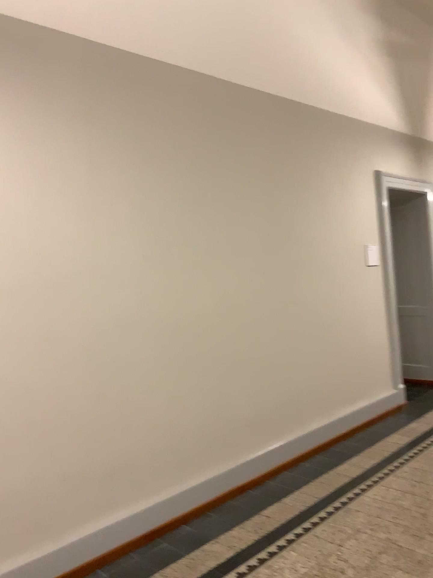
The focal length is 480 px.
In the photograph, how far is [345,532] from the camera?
2.76m

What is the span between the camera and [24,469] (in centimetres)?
245

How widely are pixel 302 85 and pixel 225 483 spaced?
11.1ft

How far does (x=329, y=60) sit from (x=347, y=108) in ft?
1.58

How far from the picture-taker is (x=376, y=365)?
493 centimetres

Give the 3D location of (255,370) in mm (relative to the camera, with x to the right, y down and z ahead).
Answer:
(303, 674, 3688)

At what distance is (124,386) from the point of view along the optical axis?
2.89m

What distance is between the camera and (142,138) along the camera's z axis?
3.07 metres

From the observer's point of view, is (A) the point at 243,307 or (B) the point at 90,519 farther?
(A) the point at 243,307

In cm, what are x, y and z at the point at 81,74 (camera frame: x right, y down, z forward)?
(-78, -121, 279)

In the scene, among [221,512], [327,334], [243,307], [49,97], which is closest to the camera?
[49,97]

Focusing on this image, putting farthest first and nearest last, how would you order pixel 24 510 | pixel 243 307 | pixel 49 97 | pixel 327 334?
pixel 327 334, pixel 243 307, pixel 49 97, pixel 24 510

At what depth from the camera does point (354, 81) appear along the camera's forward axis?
484 cm

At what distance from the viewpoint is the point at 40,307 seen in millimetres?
2555

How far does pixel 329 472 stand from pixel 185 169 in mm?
2453

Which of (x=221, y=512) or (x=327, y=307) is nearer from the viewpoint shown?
(x=221, y=512)

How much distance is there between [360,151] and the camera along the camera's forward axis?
16.3ft

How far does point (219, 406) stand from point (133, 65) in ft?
7.74

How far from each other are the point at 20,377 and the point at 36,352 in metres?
0.15

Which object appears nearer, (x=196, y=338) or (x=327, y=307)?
(x=196, y=338)

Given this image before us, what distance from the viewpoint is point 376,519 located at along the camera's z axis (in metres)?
2.88

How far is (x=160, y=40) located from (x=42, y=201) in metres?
1.44

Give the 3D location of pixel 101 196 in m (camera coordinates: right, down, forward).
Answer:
(-0.68, -0.51, 2.85)
